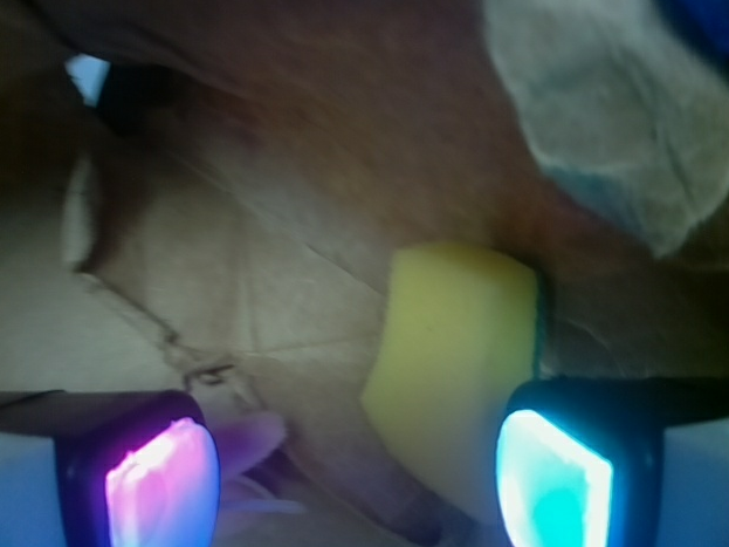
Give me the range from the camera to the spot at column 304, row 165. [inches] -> The spot at column 304, row 165 sits about 4.9 in away.
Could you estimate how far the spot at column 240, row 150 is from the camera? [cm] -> Somewhere near 12.1 cm.
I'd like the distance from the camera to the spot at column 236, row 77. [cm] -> 9.6 cm, roughly.
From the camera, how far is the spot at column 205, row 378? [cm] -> Around 10.1 cm.
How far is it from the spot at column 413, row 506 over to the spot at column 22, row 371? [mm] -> Close to 112 mm.
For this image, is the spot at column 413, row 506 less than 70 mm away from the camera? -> no
